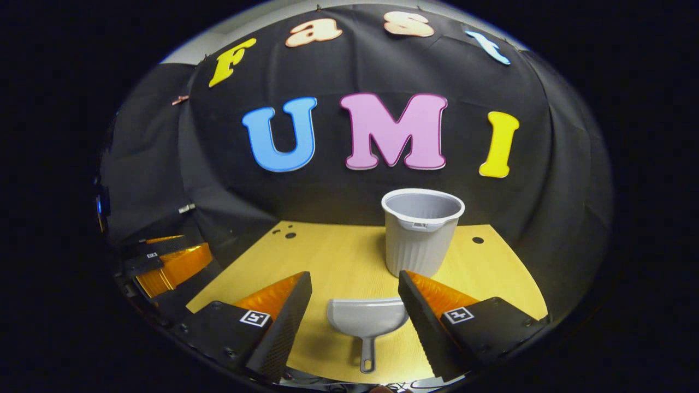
How far is it from the spot at (249,160) over to the spot at (353,125), in millimeters? Digits only.
496
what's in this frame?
A fisheye view of a two-fingered gripper over a light wooden table with a grey dustpan and a grey bin, in front of a black curtain with colourful letters reading "Fast UMI".
For the log: distance between the dustpan near (367,321) and the ribbed grey garbage bin near (420,232), in millimeters? Digits only.
273
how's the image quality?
Well lit, fairly sharp, strong fisheye distortion with dark edges
What distance separates the dustpan near (367,321) from the camera, in millimeters? Digits only.
321
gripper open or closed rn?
Open
Camera distance of the ribbed grey garbage bin near (420,232), in millimeters? Digits only.
357
